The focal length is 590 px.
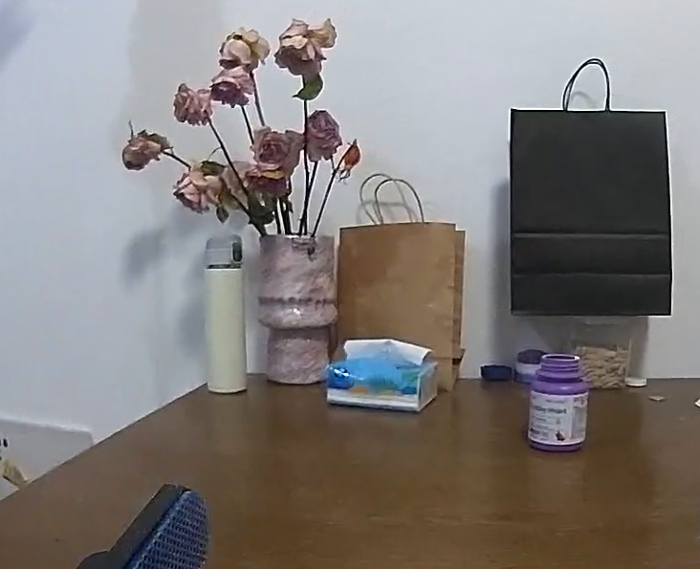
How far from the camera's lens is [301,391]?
90.0cm

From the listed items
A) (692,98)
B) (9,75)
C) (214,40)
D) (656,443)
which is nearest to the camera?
(656,443)

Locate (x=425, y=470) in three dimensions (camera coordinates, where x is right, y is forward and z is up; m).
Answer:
(0.070, 0.549, -0.180)

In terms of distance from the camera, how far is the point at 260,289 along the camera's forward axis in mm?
951

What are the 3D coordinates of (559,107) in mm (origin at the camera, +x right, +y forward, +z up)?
(358, 956, 316)

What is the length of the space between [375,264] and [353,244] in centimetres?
5.6

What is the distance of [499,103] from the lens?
0.975 metres

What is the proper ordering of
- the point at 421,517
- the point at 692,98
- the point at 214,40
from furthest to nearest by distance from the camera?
the point at 214,40
the point at 692,98
the point at 421,517

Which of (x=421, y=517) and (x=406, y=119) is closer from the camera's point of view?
(x=421, y=517)

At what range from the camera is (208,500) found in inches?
18.82

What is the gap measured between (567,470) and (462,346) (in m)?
0.486

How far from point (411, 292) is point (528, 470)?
1.450ft

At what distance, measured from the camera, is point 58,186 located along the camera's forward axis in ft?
3.736

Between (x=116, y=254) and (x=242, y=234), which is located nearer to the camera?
(x=242, y=234)

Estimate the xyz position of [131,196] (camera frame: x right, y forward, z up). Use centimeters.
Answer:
(-43.7, 110.7, 17.5)

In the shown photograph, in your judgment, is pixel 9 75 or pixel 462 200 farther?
pixel 9 75

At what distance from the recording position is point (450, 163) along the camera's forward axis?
995 mm

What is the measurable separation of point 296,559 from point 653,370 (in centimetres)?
81.6

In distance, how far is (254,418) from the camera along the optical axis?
2.440 ft

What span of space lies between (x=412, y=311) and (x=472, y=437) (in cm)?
31.4

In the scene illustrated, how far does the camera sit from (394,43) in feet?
3.294

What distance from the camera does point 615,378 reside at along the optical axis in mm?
867

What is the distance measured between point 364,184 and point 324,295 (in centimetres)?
21.6
